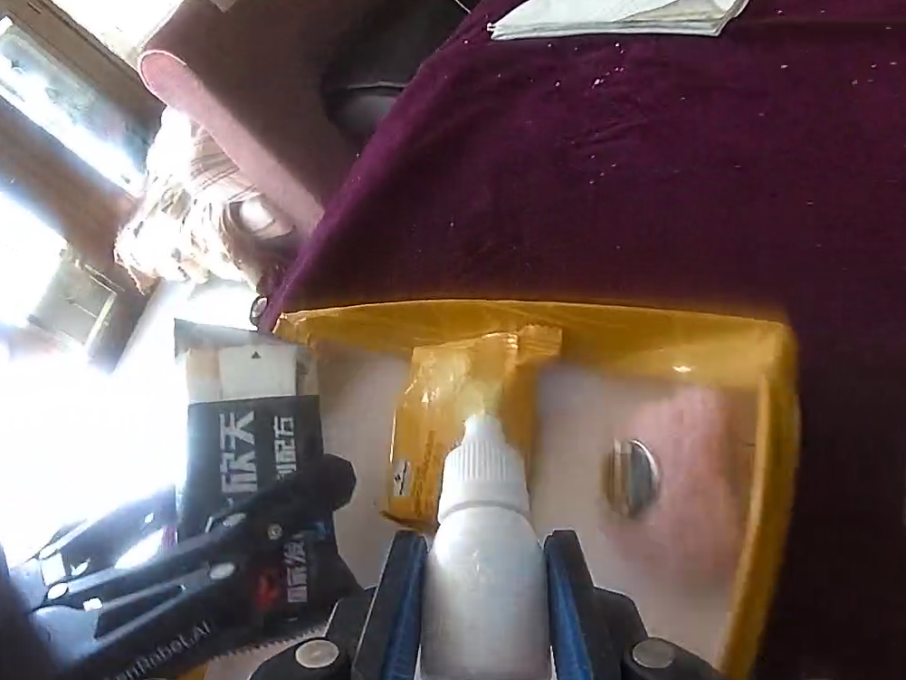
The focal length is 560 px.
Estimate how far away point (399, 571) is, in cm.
10.3
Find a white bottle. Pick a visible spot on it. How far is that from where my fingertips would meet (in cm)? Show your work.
Where the fingertips would meet: at (486, 565), depth ≈ 12.9 cm
White bottle: at (487, 609), depth ≈ 9.9 cm
Forward = object depth − fingertip depth = 9.9 − 12.9 = -3.0 cm
Right of the fingertips ≈ 0.0 cm
Down from the fingertips ≈ 0.0 cm
Straight-line distance = √(forward² + right² + down²) = √((-3.0)² + 0.0² + 0.0²) = 3.0 cm
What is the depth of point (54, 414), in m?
2.295
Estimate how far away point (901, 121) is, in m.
0.176
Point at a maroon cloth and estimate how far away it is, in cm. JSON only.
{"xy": [808, 185], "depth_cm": 19.2}
